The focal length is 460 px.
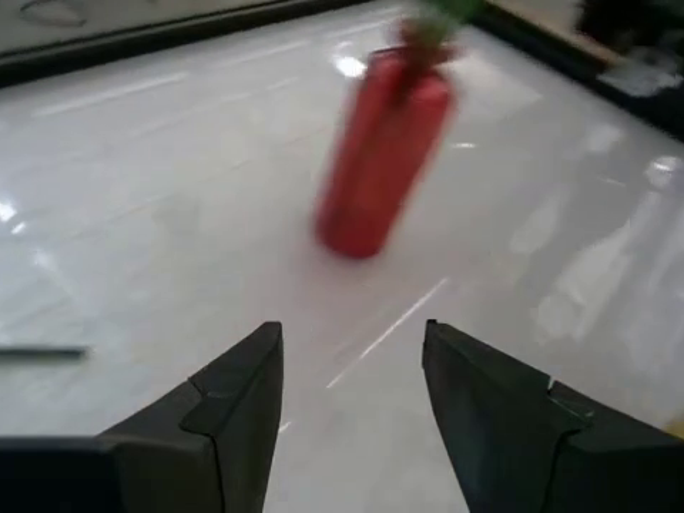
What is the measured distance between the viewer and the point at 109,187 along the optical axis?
29.9 centimetres

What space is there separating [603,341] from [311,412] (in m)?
0.221

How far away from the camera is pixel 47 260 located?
253 mm

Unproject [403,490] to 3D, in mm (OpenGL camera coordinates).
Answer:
(30, -116, -228)

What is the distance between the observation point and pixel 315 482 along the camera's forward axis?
0.219 metres

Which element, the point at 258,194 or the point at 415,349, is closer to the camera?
the point at 415,349

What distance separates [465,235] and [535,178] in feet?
0.447

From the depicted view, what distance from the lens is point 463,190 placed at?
1.338 feet

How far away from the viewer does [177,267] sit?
0.900ft

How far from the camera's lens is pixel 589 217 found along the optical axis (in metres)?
0.434

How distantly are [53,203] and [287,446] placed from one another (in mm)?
207

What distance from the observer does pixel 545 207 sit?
42.5 cm

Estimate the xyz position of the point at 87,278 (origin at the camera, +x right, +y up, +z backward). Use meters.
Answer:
(-0.145, -0.013, -0.253)

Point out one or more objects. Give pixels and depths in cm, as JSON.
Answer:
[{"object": "red vase", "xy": [385, 150], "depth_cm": 24.5}]

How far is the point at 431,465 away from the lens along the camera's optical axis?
240 millimetres

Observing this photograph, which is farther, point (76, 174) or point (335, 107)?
point (335, 107)

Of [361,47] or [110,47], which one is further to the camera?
[361,47]

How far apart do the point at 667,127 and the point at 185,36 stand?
0.569 m
